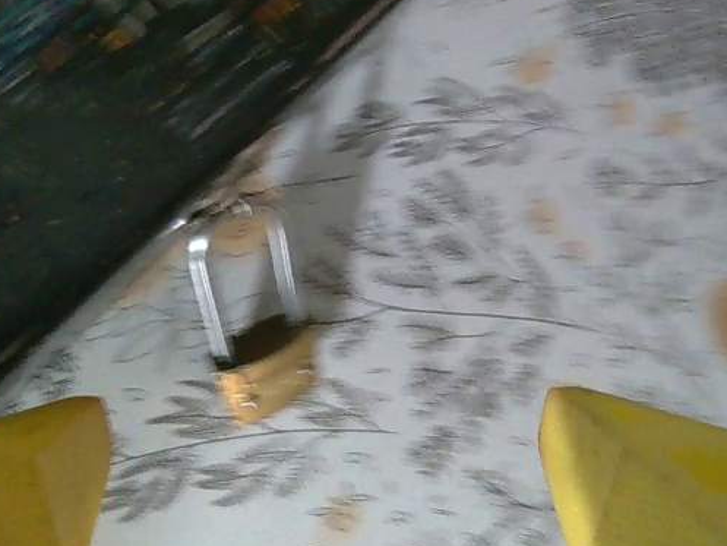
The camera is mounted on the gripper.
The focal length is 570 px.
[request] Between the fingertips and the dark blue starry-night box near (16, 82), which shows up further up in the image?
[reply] The dark blue starry-night box near (16, 82) is further up in the image.
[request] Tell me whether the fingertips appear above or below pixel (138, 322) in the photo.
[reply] The fingertips appear below pixel (138, 322) in the photo.
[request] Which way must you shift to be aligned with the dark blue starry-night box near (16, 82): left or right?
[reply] Relative to the gripper, the dark blue starry-night box near (16, 82) is on the left.
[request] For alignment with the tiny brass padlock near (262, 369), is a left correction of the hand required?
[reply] Yes.
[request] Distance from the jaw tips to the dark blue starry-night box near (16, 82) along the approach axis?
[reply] The fingertips would draw even with the dark blue starry-night box near (16, 82) after a forward move of 1.9 centimeters.
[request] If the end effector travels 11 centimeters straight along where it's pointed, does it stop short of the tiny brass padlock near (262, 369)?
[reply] No.
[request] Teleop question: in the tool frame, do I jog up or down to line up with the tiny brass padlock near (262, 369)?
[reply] For pointing at the tiny brass padlock near (262, 369), the required vertical shift in the tool frame is down.
